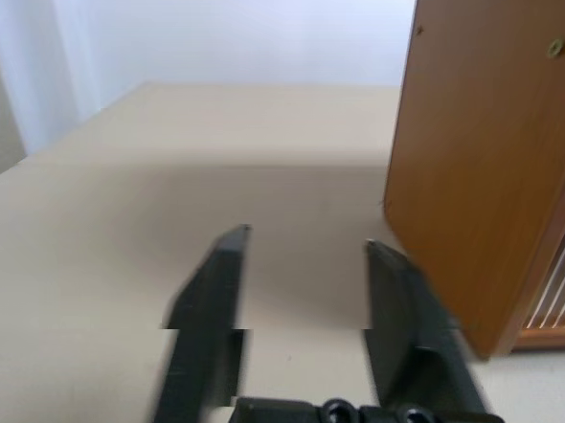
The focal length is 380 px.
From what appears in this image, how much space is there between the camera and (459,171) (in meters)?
0.20

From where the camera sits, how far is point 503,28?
0.17 m

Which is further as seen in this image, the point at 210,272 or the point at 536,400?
the point at 536,400

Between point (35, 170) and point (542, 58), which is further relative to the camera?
point (35, 170)

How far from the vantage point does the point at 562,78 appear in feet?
0.44

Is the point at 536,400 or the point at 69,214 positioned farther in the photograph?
the point at 69,214

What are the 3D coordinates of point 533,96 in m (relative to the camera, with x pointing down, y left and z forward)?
(-0.046, -0.100, 0.149)

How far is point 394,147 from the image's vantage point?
0.28 m

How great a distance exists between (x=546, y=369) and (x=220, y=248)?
182 mm

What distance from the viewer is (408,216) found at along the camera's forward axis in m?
0.26

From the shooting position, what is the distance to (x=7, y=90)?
62.7 cm

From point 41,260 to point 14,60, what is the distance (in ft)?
1.82

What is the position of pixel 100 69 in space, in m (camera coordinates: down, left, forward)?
(-0.264, 0.337, 0.702)

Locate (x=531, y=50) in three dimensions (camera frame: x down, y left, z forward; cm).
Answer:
(-6.4, -9.9, 15.0)

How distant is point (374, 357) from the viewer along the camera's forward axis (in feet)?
0.30

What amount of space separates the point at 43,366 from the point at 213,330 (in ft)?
0.51

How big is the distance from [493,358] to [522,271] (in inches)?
2.21

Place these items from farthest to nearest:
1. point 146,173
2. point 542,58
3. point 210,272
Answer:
point 146,173
point 542,58
point 210,272

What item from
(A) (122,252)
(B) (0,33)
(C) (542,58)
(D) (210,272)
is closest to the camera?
(D) (210,272)

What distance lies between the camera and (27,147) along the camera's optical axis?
666mm

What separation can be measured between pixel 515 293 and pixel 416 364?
116mm

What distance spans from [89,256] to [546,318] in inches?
10.44

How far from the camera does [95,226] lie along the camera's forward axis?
0.924ft
